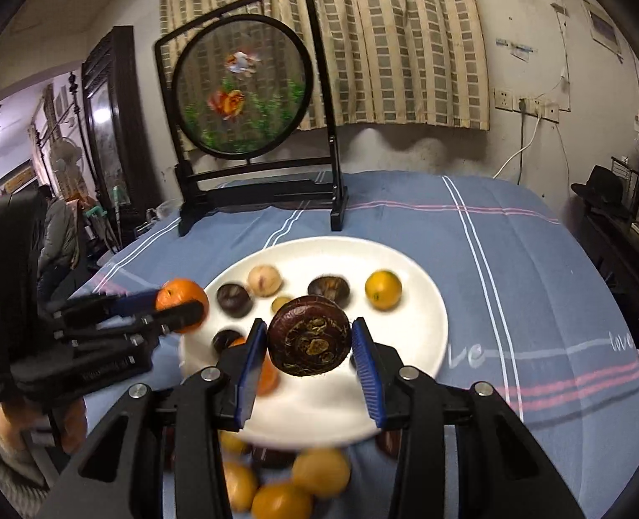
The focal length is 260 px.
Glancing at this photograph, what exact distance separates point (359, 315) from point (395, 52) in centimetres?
90.8

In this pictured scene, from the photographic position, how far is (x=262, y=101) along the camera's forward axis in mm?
390

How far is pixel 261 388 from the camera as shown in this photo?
0.183 meters

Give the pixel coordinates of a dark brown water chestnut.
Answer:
(310, 342)

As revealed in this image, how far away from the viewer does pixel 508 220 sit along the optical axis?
342mm

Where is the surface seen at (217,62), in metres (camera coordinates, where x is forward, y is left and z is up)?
(0.347, 0.186, 0.368)

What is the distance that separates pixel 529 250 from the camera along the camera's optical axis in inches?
10.85

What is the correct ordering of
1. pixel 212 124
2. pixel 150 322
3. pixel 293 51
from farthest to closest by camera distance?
1. pixel 212 124
2. pixel 293 51
3. pixel 150 322

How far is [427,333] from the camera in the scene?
0.681 feet

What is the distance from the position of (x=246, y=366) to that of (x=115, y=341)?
72mm

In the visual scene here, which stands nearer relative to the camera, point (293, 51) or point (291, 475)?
point (291, 475)

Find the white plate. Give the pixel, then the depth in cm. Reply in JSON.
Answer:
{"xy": [423, 321], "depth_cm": 22.2}

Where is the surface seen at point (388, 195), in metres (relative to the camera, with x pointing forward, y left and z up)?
(0.479, -0.135, 0.125)

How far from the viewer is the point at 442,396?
0.221 ft

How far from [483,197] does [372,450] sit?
0.461 m

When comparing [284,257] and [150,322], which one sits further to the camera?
[284,257]

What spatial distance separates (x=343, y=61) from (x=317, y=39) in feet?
1.908

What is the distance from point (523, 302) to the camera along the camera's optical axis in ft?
0.705

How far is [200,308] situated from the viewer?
16.6cm
